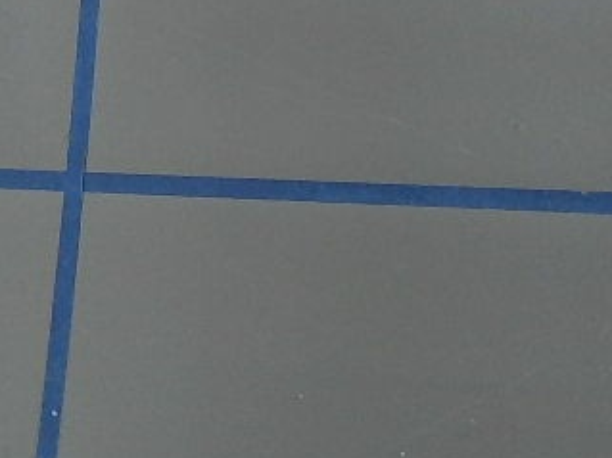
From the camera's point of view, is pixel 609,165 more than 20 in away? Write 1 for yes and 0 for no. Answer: 0
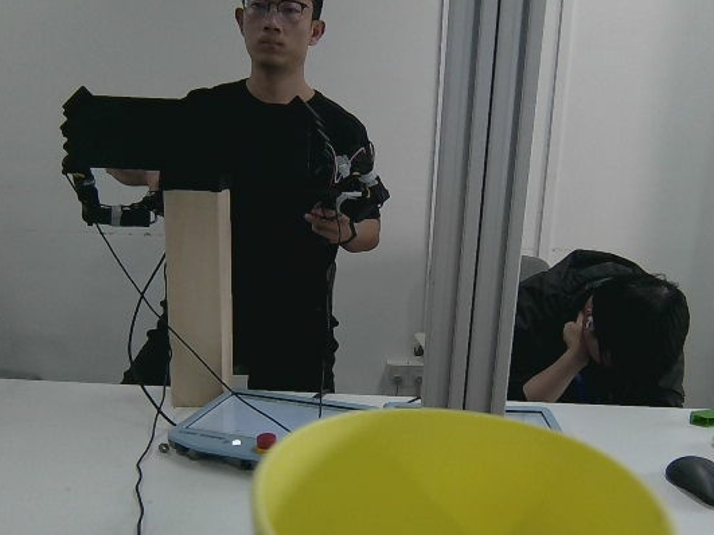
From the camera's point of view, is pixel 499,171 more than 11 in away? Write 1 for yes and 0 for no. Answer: 1
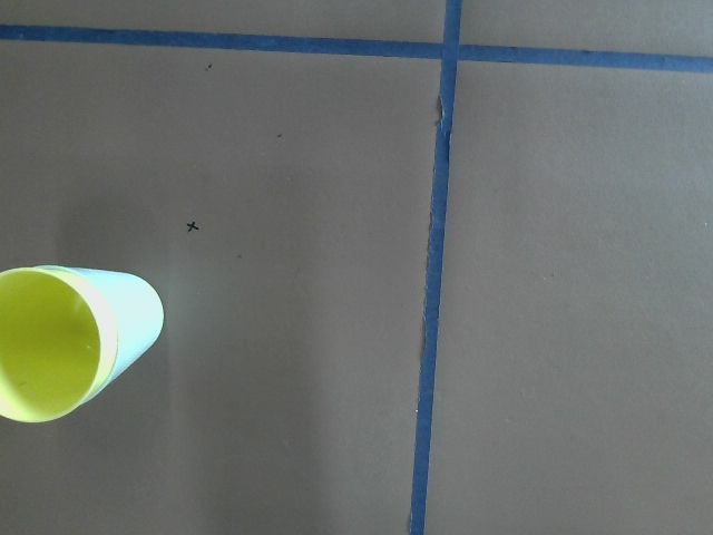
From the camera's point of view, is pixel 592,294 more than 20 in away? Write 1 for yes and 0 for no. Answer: 0
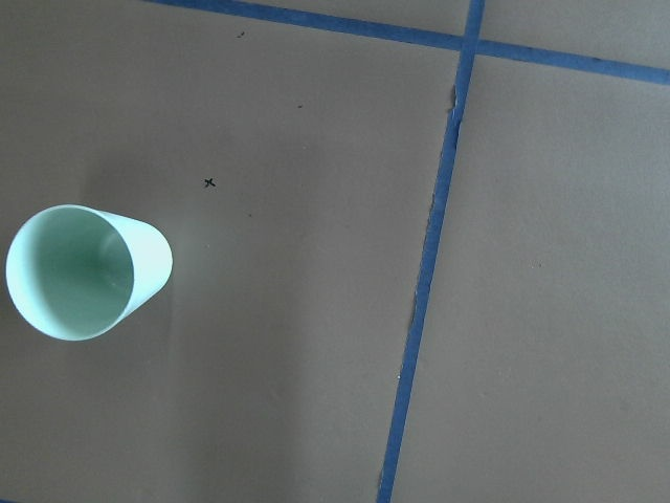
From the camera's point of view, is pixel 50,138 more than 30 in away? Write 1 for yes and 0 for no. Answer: 0
